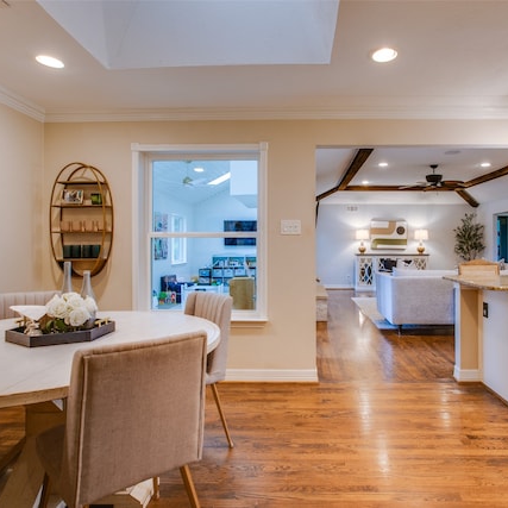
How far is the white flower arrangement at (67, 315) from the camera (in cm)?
152.1
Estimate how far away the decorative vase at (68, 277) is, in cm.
176.9
